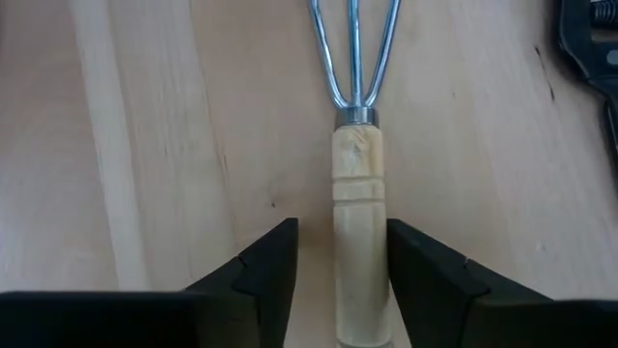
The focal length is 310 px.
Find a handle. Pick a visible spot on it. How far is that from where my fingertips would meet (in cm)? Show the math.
Where the fingertips would meet: pixel (340, 231), depth ≈ 11.0 cm
Handle: pixel (361, 274), depth ≈ 9.3 cm
Forward = object depth - fingertip depth = 9.3 - 11.0 = -1.7 cm
Right of the fingertips ≈ 0.5 cm
Down from the fingertips ≈ 1.0 cm
Total distance = sqrt(forward^2 + right^2 + down^2) = sqrt((-1.7)^2 + 0.5^2 + 1.0^2) = 2.0 cm
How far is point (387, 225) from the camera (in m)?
0.102
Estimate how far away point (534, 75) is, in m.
0.103
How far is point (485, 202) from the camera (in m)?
0.102
